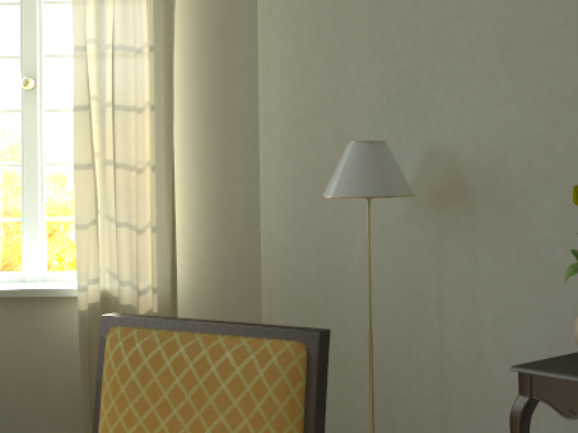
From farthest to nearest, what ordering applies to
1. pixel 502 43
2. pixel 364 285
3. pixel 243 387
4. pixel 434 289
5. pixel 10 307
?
pixel 10 307 > pixel 364 285 > pixel 434 289 > pixel 502 43 > pixel 243 387

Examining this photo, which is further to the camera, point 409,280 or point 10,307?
point 10,307

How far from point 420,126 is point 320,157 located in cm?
66

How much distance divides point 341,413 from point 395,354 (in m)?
0.47

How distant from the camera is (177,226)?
571cm

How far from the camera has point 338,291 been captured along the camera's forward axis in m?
5.26

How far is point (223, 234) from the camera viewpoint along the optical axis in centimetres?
569

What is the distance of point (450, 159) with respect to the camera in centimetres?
469

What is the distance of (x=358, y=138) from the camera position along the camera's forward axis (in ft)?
16.8

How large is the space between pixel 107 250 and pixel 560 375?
8.85ft

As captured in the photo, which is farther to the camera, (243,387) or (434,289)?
(434,289)

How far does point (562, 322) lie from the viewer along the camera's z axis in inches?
169

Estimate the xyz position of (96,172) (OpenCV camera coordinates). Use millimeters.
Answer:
(-958, -221, 5653)

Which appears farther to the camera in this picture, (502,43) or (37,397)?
(37,397)

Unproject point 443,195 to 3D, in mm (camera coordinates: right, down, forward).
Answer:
(650, -89, 4728)

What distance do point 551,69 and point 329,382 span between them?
6.21 ft

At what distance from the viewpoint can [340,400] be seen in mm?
5276

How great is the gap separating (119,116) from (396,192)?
5.55 ft

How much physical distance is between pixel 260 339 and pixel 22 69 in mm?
3830

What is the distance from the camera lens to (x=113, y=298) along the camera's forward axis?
565 centimetres

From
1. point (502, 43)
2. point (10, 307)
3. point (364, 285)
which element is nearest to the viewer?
point (502, 43)

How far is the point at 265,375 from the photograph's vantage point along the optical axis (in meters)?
2.58

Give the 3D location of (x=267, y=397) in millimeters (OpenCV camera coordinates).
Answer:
(-46, 404, 2566)
